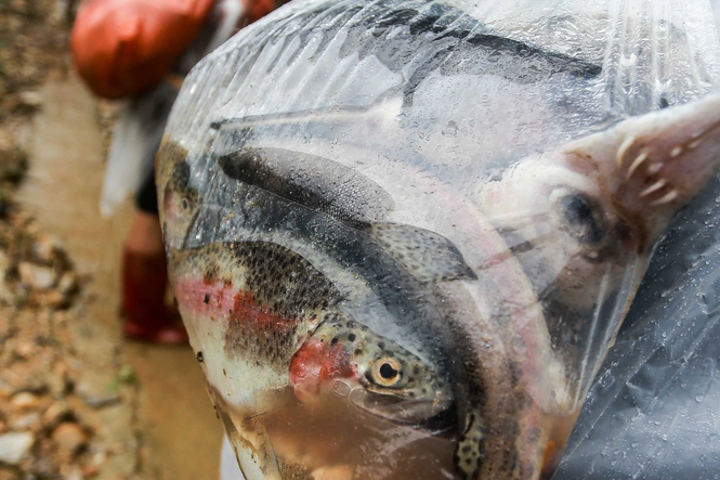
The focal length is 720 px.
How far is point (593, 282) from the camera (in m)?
0.891
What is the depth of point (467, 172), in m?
0.913
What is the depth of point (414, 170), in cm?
93.1
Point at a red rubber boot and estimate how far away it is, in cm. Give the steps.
Pixel: (148, 301)
Endpoints: (134, 251), (159, 342)
Apparent size = √((159 - 134)² + (342 - 251)²) = 94 px
Physical size ≈ 37.5 cm
Depth = focal length · physical size / apparent size = 720 · 37.5 / 94 = 287.2 cm
